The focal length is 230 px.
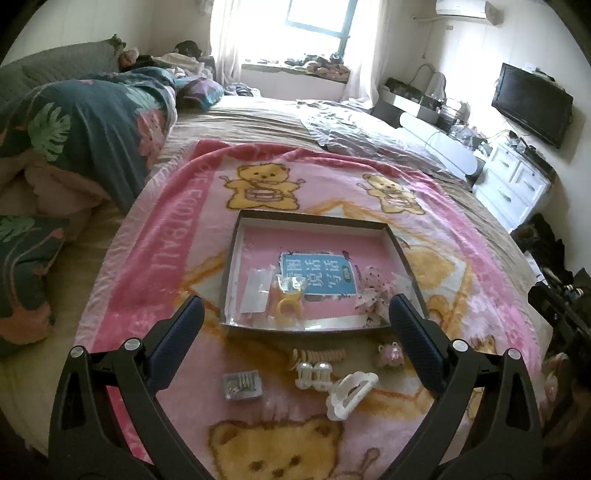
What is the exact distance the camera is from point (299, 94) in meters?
2.392

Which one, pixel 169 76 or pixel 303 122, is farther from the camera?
pixel 303 122

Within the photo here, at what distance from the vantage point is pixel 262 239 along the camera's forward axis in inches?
15.98

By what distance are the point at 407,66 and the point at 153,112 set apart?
124.70 inches

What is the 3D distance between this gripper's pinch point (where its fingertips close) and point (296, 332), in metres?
0.145

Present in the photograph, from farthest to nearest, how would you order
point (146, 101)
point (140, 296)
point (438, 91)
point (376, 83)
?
point (376, 83) → point (438, 91) → point (146, 101) → point (140, 296)

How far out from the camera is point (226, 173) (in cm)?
55.5

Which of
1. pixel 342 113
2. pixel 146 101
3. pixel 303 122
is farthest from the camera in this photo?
pixel 342 113

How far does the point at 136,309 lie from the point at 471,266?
0.718 m

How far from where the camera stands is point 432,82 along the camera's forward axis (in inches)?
79.68

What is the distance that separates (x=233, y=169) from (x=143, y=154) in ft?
0.830

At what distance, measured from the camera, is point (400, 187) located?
68.7cm

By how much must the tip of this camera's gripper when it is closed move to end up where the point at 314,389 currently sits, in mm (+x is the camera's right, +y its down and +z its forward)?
(24, 152, 100)

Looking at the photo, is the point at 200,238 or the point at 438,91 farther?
the point at 438,91

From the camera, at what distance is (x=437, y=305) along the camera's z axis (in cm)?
35.6

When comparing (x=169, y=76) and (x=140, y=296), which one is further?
(x=169, y=76)

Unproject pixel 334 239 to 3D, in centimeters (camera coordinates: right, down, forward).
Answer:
(7.7, 0.7, 44.0)

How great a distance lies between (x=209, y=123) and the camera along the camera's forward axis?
2.846ft

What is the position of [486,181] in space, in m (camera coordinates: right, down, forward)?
(1.458, -0.414, 1.238)

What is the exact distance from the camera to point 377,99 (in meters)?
2.311

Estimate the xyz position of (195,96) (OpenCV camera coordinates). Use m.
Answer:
(-0.514, -0.716, 0.932)

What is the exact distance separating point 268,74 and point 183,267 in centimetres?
268.2

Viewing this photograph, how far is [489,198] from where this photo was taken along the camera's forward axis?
1.215 meters

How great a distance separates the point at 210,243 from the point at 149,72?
0.862 meters

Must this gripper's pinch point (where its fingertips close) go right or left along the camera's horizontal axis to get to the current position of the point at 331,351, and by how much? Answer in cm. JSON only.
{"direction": "right", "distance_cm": 4.6}

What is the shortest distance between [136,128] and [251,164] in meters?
0.332

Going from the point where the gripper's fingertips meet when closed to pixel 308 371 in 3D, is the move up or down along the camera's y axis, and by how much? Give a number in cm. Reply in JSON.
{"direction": "down", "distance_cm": 12.0}
